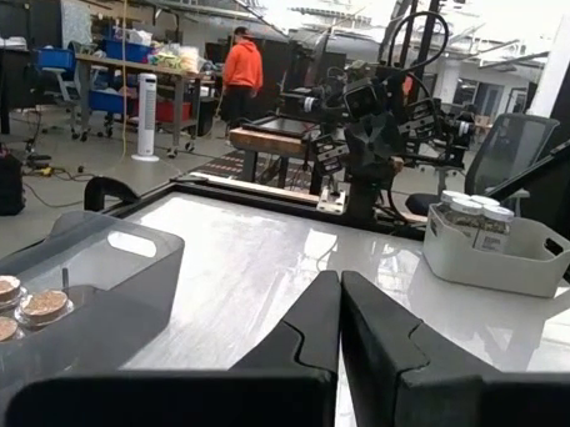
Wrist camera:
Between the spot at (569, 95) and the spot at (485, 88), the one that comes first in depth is the spot at (569, 95).
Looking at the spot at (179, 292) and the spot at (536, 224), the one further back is the spot at (536, 224).
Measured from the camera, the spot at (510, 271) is 0.55 m away.
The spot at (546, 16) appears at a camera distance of 3.32 m.
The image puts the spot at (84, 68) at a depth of 4.35 m.
